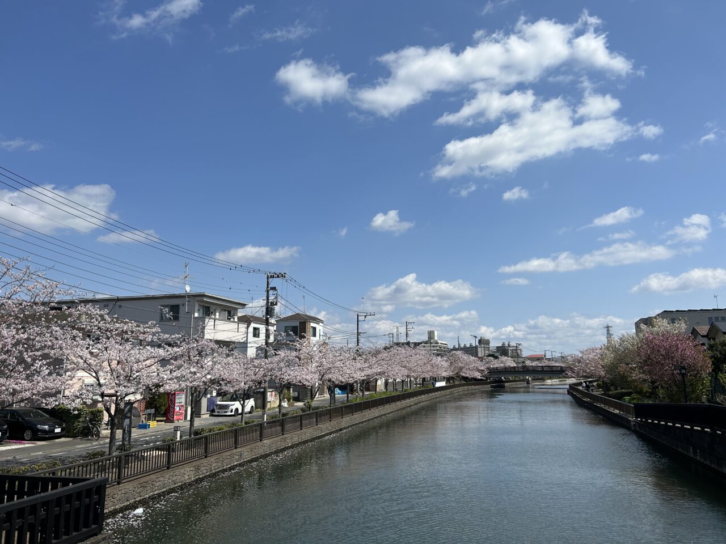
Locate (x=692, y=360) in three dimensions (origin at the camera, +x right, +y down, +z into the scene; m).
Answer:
(24.76, 6.62, 37.84)

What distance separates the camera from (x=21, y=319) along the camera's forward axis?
1758 cm

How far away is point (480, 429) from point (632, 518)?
89.4 ft

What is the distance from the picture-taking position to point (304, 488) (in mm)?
21812

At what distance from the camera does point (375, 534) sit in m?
15.9

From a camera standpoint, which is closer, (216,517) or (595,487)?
(216,517)

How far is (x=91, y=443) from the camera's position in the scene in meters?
27.2

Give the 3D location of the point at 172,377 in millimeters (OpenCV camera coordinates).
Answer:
(-8276, 4587, 21859)

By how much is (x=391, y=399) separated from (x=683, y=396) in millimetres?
30895

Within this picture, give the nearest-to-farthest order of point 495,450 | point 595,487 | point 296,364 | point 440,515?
point 440,515
point 595,487
point 495,450
point 296,364

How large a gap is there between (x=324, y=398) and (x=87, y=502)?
59.0 meters

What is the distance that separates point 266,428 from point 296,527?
13588 mm

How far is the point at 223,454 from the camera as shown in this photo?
2436 centimetres

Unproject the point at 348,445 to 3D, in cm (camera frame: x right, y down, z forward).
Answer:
(-100, 1203, 3488)

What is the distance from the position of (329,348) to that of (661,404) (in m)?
32.9

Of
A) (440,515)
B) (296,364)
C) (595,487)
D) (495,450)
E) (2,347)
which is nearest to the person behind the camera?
(2,347)

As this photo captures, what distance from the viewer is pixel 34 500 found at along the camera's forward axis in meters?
10.4

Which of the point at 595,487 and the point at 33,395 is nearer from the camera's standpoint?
the point at 33,395

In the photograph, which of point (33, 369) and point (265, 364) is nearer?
point (33, 369)

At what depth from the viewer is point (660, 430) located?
3328 centimetres

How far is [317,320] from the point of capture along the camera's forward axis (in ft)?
246

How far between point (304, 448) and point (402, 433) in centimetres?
1120

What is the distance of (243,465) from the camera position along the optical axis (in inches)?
1017
